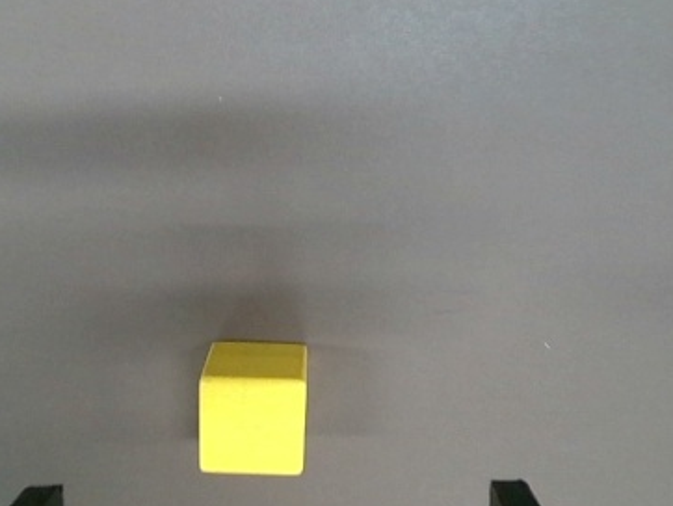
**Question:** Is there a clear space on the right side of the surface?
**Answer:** Yes, it's clear.

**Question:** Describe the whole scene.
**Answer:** A single yellow block sits on a plain grey surface, with soft shadows around it. Two dark tips, likely the gripper's fingers, show at the bottom edge on either side of the block. The rest of the surface is empty apart from a few tiny pale specks.

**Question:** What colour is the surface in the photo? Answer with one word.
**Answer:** Grey

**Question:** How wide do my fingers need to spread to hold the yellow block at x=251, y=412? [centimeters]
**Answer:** It measures about 5.1 centimeters.

